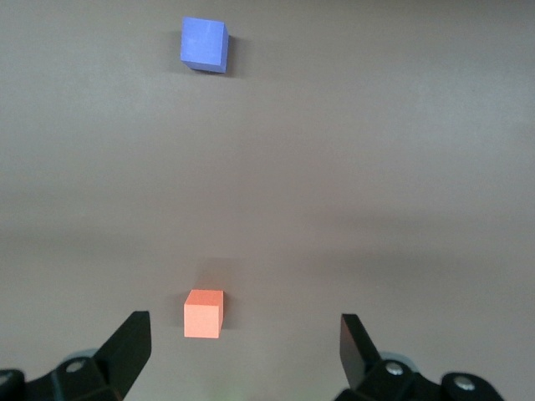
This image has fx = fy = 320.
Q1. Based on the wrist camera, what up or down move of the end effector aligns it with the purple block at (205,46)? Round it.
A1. Up: 25cm.

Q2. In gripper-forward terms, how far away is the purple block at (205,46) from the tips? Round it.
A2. 34cm.

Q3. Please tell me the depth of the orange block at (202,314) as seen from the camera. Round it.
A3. 56cm.

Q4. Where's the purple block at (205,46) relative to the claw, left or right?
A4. Left.

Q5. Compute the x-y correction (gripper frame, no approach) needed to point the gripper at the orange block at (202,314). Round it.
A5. Left: 10cm, down: 18cm.

